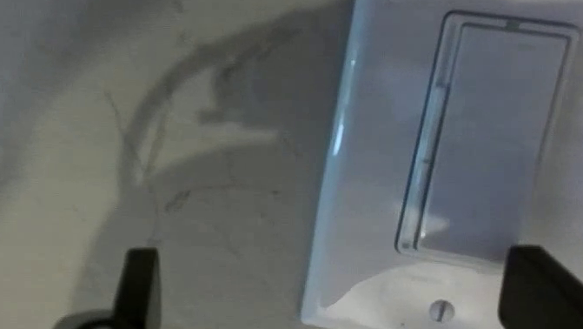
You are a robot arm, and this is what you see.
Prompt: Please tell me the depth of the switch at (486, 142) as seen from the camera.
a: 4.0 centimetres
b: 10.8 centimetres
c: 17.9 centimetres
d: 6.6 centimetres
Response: c

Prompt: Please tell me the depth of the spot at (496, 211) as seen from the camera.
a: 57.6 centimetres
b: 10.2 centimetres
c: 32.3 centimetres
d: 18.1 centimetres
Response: d

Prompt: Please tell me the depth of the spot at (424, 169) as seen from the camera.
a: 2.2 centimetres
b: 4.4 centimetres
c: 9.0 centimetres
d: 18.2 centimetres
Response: d

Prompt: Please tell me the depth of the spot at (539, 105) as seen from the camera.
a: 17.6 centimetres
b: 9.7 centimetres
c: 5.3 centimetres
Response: a

